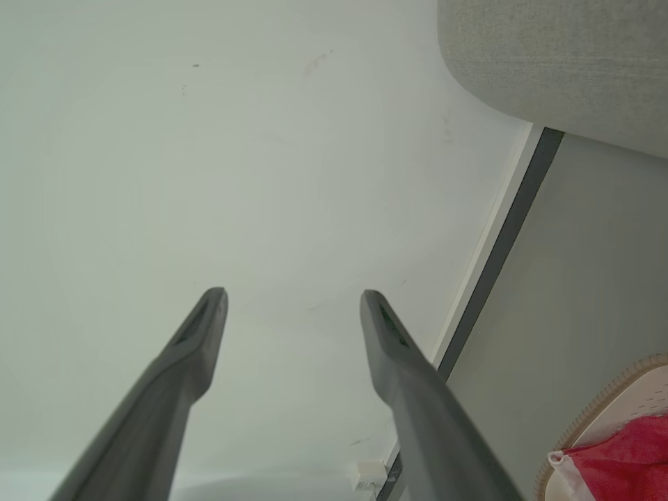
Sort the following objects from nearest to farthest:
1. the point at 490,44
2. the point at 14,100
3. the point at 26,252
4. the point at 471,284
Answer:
1. the point at 490,44
2. the point at 14,100
3. the point at 26,252
4. the point at 471,284

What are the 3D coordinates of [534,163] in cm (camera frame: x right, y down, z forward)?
(33.4, -14.6, 61.8)

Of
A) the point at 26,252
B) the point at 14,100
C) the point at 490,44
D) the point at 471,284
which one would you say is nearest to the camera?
the point at 490,44

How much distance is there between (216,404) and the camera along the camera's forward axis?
75.6cm

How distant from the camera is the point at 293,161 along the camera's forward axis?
550 mm

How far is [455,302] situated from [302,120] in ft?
1.565

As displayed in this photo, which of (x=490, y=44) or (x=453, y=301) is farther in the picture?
(x=453, y=301)

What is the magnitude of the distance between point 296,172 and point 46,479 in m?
1.066

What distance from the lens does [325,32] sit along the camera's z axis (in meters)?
0.483

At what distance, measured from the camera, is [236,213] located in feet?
1.868

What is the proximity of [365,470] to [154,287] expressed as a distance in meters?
0.809

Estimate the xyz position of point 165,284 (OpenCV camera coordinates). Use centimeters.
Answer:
(-31.3, 6.3, 60.2)

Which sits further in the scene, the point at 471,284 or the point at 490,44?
the point at 471,284

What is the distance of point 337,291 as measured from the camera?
2.210 feet

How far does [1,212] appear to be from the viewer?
1.613ft

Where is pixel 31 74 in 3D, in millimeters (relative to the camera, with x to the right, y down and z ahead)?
(-409, -242, 426)

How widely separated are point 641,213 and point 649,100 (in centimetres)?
37.3

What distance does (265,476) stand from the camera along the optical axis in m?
0.915

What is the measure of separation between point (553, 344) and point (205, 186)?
24.84 inches

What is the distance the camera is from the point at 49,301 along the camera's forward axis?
1.883ft

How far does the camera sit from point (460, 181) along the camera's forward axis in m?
0.619

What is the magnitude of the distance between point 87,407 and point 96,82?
2.266 ft
